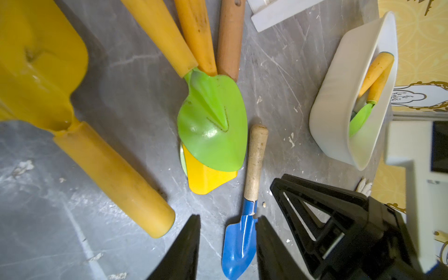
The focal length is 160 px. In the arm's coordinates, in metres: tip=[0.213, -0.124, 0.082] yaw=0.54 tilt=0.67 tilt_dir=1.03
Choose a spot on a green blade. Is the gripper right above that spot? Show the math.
Green blade: pixel (212, 117)
Spot straight below the gripper: (180, 177)
Offset right in the image: about 0.018 m
Offset up in the image: about 0.058 m
Image right, in the arm's axes = (cos(yaw), sin(yaw)) = (cos(0.54), sin(0.54)) = (0.858, 0.514)
Image up, in the arm's axes = (-sin(yaw), cos(yaw)) = (-0.514, 0.858)
Move = offset right * image right + offset up * image up = 0.018 * (0.858, 0.514) + 0.058 * (-0.514, 0.858) = (-0.014, 0.059) m
Target = tip + move = (0.213, -0.124) + (-0.014, 0.059) = (0.199, -0.065) m
Distance to move = sqrt((-0.014)^2 + 0.059^2) = 0.061 m
Lined up (within 0.02 m)? 0.061 >= 0.02, so no
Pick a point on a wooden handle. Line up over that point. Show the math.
Wooden handle: pixel (259, 130)
Spot straight below the gripper: (180, 177)
Offset right in the image: about 0.090 m
Offset up in the image: about 0.039 m
Image right, in the arm's axes = (cos(yaw), sin(yaw)) = (cos(0.54), sin(0.54)) = (0.858, 0.514)
Image up, in the arm's axes = (-sin(yaw), cos(yaw)) = (-0.514, 0.858)
Move = offset right * image right + offset up * image up = 0.090 * (0.858, 0.514) + 0.039 * (-0.514, 0.858) = (0.057, 0.080) m
Target = tip + move = (0.213, -0.124) + (0.057, 0.080) = (0.270, -0.044) m
Distance to move = sqrt(0.057^2 + 0.080^2) = 0.098 m
Already lined up (within 0.02 m)? 0.098 >= 0.02, so no
